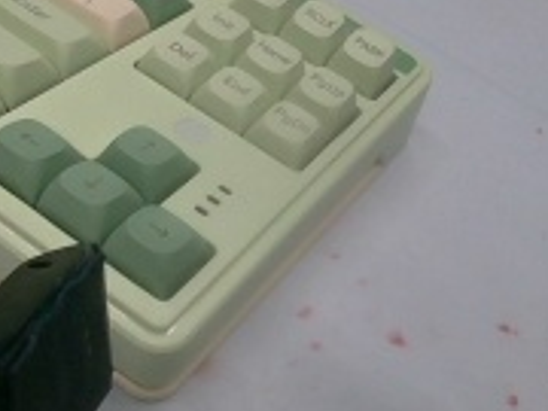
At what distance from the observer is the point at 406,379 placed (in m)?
0.175

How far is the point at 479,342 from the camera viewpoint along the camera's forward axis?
0.193m

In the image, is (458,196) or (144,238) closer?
(144,238)

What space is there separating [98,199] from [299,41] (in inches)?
3.82

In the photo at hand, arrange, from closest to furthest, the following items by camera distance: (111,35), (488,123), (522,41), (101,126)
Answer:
(101,126)
(111,35)
(488,123)
(522,41)

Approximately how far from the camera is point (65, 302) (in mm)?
82

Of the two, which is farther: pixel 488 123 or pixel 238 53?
pixel 488 123

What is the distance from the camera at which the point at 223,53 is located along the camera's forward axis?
201 millimetres

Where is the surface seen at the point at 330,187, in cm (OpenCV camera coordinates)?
(1.6, -0.5, 18.4)

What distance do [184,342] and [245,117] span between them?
0.071 meters

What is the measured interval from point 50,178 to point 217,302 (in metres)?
0.048

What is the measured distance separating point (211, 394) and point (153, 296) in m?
0.030

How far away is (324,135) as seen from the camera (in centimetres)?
19.1

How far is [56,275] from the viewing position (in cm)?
8.7

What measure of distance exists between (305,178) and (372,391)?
60 mm

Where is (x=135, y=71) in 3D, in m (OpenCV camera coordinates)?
(-0.039, -0.037, 0.192)

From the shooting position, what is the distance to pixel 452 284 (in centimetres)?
20.8

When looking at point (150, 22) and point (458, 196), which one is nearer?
point (150, 22)

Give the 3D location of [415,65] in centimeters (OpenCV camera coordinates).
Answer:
(4.9, -4.8, 23.2)

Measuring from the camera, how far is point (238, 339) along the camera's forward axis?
0.168m

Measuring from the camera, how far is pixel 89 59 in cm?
18.9

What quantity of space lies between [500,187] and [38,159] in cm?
17.4

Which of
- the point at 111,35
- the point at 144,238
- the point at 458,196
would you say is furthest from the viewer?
the point at 458,196
